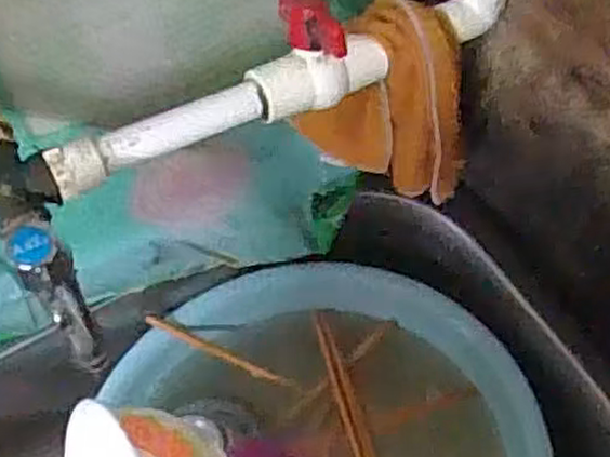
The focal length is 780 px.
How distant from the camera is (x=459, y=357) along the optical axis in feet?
2.02

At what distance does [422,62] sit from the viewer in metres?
0.46

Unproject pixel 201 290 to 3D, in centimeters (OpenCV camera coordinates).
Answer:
(-8.4, 5.1, 64.0)

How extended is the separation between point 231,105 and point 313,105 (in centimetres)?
4.7

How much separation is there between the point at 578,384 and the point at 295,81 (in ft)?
1.00

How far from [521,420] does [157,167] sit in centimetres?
32.8

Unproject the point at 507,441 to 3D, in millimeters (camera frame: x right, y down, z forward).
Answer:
(155, 163, 582)

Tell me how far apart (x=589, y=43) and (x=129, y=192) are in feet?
1.06

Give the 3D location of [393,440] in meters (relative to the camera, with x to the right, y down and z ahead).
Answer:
(0.072, 0.173, 0.625)

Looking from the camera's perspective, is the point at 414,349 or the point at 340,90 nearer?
the point at 340,90

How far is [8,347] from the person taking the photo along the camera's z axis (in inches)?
22.14

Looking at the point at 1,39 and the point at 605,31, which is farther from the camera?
the point at 605,31

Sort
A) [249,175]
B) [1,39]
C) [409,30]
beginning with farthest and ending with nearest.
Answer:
[249,175]
[409,30]
[1,39]

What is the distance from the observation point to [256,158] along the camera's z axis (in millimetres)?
589

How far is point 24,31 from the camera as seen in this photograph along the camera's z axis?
41.9 centimetres

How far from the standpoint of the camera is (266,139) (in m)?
0.59

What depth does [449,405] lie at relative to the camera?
61.4 cm

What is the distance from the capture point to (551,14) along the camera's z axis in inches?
18.98

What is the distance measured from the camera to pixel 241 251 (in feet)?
2.00

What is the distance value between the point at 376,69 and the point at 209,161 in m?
0.17

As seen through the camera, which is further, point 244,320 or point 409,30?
point 244,320

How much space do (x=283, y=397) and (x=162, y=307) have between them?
0.12m

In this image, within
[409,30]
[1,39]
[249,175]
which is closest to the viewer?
[1,39]
